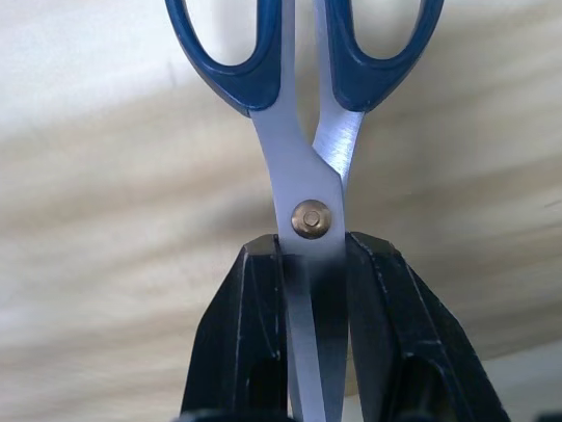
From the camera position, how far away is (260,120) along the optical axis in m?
0.098

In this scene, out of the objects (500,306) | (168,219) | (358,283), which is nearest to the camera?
(358,283)

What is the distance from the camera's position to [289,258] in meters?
0.097

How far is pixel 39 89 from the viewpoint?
175 mm

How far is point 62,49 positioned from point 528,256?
0.665ft

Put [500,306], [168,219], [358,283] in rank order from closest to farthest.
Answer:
[358,283] → [500,306] → [168,219]

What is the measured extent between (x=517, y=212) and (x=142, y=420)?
145mm

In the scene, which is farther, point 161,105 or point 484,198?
point 161,105

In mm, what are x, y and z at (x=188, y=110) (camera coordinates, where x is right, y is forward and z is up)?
(-37, 165, 41)

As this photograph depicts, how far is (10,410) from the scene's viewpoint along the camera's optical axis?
0.141 metres

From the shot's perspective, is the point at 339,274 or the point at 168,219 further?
the point at 168,219

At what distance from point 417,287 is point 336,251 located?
2.5cm

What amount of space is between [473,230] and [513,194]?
1.9 centimetres

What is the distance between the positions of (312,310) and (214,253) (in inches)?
2.32

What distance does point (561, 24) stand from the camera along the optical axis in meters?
0.150

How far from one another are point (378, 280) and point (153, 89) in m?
0.133

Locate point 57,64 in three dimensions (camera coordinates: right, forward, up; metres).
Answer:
(-0.098, 0.176, 0.064)

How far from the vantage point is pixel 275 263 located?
82 mm

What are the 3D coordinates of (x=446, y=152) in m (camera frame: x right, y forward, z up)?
(0.059, 0.145, 0.021)

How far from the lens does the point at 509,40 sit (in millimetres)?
151

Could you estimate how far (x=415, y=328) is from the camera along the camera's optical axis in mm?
68

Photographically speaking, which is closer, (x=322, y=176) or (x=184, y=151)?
(x=322, y=176)

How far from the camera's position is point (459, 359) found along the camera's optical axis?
0.064 metres
